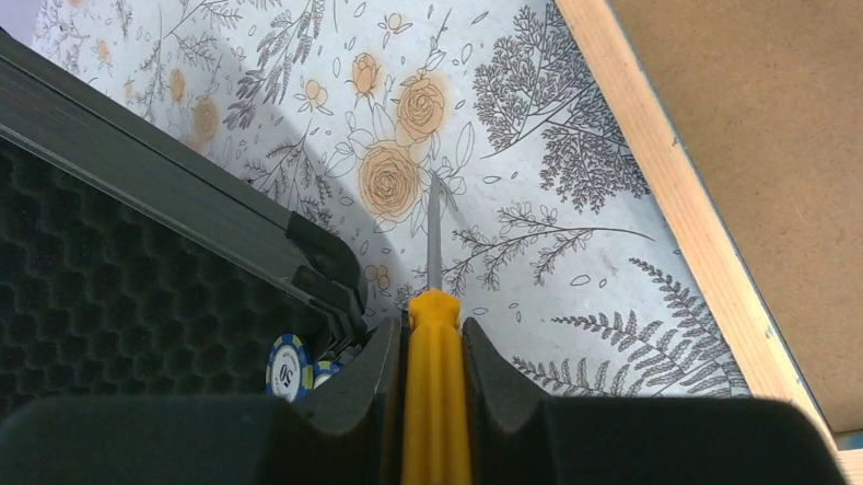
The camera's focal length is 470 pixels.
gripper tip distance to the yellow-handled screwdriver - 6.9 cm
